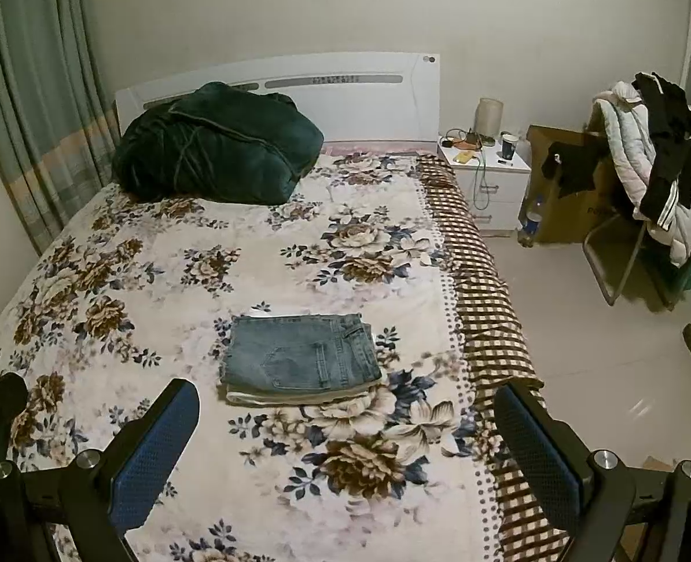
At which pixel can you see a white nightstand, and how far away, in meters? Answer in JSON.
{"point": [487, 177], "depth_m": 1.7}

